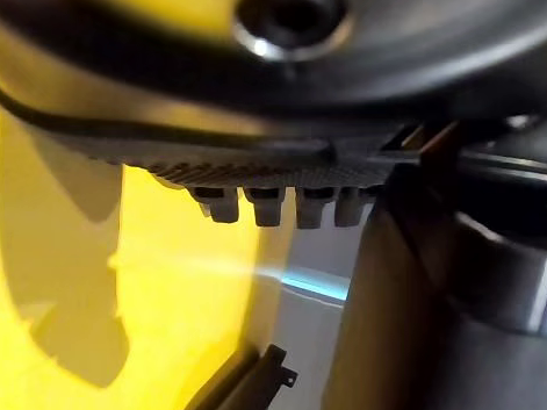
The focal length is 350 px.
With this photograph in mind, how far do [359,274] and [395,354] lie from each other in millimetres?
19

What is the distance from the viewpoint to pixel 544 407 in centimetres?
4.1

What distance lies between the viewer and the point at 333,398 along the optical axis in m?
0.072

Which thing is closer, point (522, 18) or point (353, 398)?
point (522, 18)

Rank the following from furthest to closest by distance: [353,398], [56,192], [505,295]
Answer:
[56,192] → [353,398] → [505,295]

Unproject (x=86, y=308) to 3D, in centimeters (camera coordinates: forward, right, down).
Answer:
(12.4, -6.7, 3.7)

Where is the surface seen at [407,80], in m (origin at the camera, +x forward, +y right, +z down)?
(0.044, 0.017, -0.015)

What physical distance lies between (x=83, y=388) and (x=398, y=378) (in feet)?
0.421

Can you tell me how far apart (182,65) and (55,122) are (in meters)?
0.027

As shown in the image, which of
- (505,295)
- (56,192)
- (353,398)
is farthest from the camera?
(56,192)

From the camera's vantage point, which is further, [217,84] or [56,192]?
[56,192]

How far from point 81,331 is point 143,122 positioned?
0.338ft

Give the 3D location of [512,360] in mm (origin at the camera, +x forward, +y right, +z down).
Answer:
(40, 30, 19)

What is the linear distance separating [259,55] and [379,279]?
0.040 m

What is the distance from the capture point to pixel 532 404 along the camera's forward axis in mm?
41

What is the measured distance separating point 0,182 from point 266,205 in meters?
0.074

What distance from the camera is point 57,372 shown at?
4.59 inches

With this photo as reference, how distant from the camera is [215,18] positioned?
0.045 meters

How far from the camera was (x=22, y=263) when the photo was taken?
0.101 m

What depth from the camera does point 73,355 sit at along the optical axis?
0.122 meters

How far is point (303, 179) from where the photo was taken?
0.258 feet

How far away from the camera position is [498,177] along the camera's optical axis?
0.170 ft

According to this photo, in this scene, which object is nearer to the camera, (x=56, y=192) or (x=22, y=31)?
(x=22, y=31)
